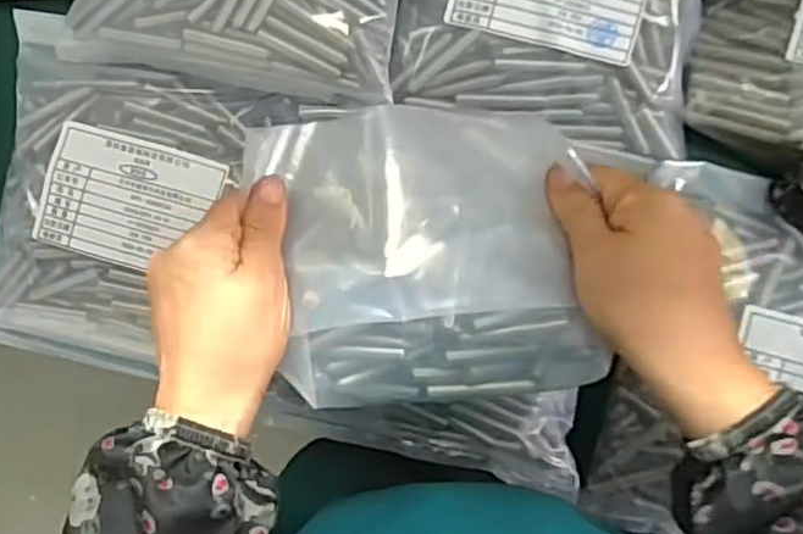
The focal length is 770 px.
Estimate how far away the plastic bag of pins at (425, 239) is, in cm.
34.1
